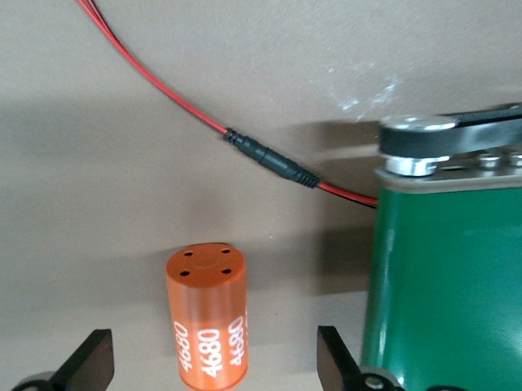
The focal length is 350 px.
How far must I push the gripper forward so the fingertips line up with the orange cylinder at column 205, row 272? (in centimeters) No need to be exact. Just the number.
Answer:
3
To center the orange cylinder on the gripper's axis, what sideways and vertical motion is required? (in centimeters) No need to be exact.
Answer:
left: 1 and up: 2
